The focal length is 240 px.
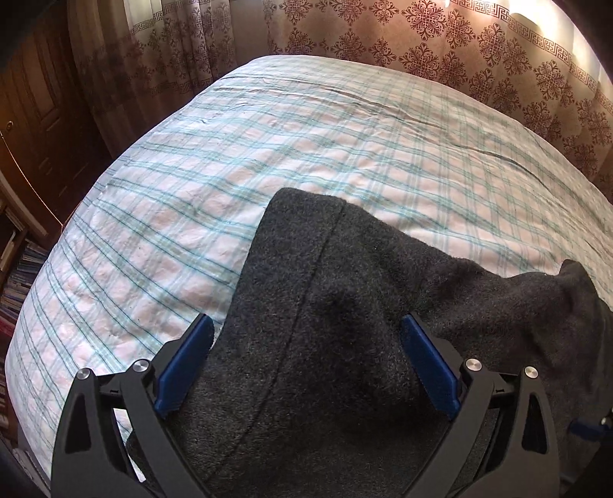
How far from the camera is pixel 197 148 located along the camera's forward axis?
22.7cm

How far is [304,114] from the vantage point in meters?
0.257

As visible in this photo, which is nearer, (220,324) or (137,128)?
(220,324)

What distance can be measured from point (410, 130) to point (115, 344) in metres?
0.378

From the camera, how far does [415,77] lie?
0.344 meters

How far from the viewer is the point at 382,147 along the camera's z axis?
22.8 centimetres

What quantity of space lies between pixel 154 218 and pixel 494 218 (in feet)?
1.052

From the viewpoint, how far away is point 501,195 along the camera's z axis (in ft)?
0.652

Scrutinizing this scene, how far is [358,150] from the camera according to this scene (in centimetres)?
22.3

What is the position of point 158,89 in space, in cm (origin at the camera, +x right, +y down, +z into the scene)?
(-71.4, -80.4, 78.5)

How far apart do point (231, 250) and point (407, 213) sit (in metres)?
0.138

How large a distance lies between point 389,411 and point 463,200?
0.201 meters

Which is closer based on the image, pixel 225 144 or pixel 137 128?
pixel 225 144

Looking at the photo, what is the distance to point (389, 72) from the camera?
34.3 cm

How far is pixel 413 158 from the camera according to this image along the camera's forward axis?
22.0 cm

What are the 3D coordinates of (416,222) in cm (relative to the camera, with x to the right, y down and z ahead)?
(8.9, -2.5, 17.4)

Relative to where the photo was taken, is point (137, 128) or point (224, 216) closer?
point (224, 216)
